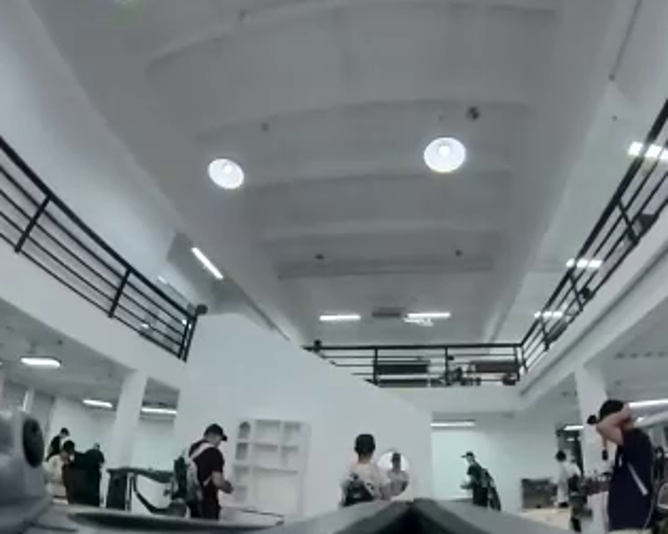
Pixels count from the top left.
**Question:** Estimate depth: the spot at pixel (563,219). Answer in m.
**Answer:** About 4.42 meters

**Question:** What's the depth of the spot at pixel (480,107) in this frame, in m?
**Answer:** About 4.27 meters

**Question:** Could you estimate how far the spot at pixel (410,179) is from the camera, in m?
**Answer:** About 5.49 meters

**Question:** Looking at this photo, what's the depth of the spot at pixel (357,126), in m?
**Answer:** About 4.98 meters

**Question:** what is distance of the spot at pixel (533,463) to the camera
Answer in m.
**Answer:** About 4.48 meters

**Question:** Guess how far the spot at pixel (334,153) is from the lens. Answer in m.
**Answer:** About 5.42 meters

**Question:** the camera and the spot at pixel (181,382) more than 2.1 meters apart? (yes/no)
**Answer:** Yes

